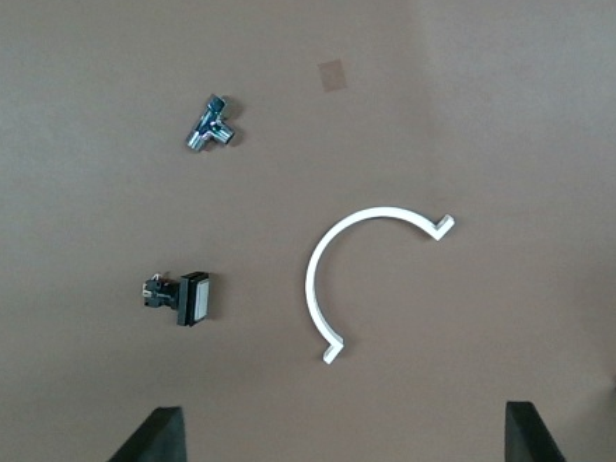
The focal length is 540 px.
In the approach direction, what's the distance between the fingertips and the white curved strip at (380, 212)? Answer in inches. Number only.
15.8
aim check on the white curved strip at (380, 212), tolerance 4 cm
yes
